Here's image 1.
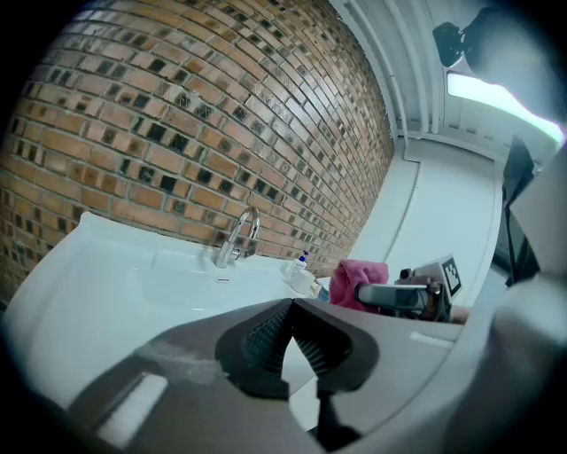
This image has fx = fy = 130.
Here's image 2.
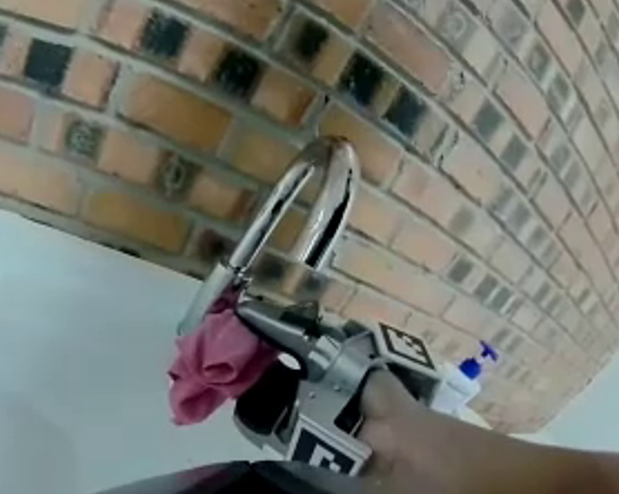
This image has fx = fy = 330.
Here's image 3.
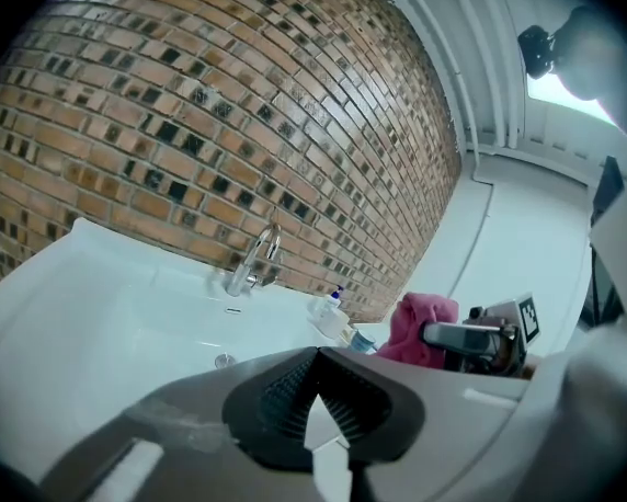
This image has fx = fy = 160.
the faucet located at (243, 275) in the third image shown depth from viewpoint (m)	0.459
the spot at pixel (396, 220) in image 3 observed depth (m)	0.907
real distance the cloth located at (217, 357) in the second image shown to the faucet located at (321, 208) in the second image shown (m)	0.157
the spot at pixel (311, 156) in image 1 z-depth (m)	0.626
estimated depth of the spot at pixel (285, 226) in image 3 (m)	0.567
